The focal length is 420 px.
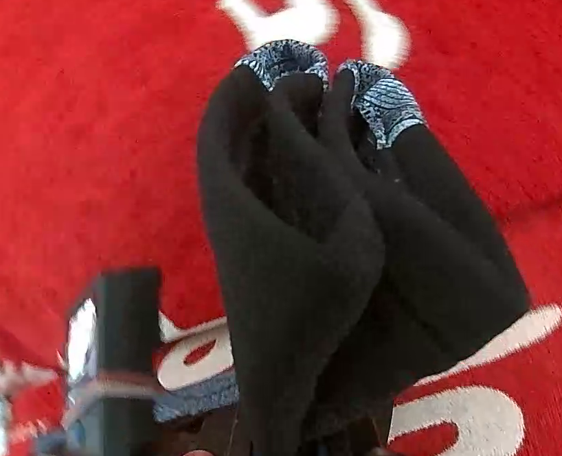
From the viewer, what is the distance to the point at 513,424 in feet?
0.61

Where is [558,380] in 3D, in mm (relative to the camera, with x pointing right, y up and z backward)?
(152, -79, -183)

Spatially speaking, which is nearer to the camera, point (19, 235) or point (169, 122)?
point (169, 122)

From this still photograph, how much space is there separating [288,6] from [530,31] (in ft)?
0.52

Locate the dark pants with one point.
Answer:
(330, 251)

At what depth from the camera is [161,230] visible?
343 millimetres

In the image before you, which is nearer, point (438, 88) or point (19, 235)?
point (438, 88)

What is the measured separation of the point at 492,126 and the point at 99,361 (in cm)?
25.5

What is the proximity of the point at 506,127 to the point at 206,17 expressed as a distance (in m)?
0.21

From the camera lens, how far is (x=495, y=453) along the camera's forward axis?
0.18m

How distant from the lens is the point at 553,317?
0.20 m

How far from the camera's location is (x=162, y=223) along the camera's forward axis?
0.34 metres

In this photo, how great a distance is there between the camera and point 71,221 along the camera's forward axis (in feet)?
1.18

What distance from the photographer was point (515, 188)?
25.2cm

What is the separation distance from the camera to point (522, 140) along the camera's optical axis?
0.24m

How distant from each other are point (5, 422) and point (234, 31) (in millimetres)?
858

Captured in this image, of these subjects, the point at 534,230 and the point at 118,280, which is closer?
the point at 118,280

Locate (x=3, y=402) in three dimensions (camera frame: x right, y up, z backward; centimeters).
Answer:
(-59.8, -35.6, -70.2)
